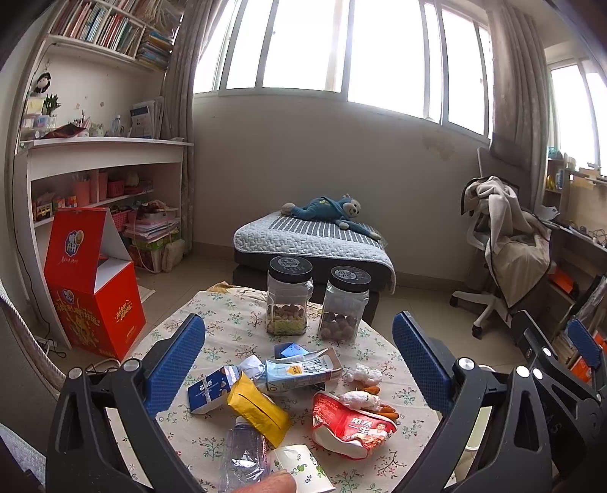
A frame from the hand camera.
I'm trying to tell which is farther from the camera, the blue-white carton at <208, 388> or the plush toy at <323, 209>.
the plush toy
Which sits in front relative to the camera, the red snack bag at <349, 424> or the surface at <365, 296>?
the red snack bag at <349, 424>
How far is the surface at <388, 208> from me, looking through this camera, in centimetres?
129.1 centimetres
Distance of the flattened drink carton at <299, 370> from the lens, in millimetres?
335 millimetres
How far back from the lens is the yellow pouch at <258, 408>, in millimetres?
264 millimetres
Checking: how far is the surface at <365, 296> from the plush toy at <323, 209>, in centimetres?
65.2 centimetres
